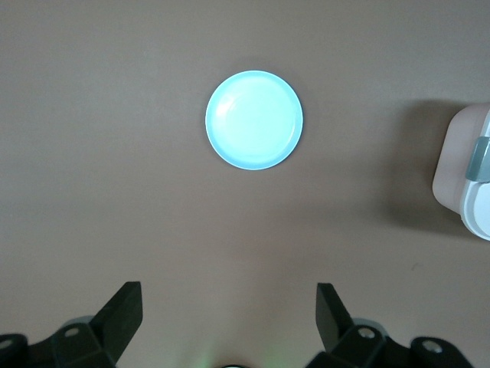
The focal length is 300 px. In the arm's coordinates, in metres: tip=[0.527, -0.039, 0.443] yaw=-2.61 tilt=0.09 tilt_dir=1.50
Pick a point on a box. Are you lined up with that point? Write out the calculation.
Box: at (468, 180)
Where the gripper would land: (253, 182)
Error right in the picture: about 0.329 m
Error up in the picture: about 0.020 m
Picture right, in the arm's axes = (cos(yaw), sin(yaw)) = (cos(-2.61), sin(-2.61)) = (-0.862, -0.507)
Picture up, in the arm's axes = (-sin(yaw), cos(yaw)) = (0.507, -0.862)
Move = error right * picture right + error up * picture up = 0.329 * (-0.862, -0.507) + 0.020 * (0.507, -0.862) = (-0.273, -0.184) m
New position = tip + move = (0.527, -0.039) + (-0.273, -0.184) = (0.254, -0.223) m
Length of the move = sqrt((-0.273)^2 + (-0.184)^2) = 0.329 m
Lined up (within 0.02 m)? 0.329 >= 0.02, so no
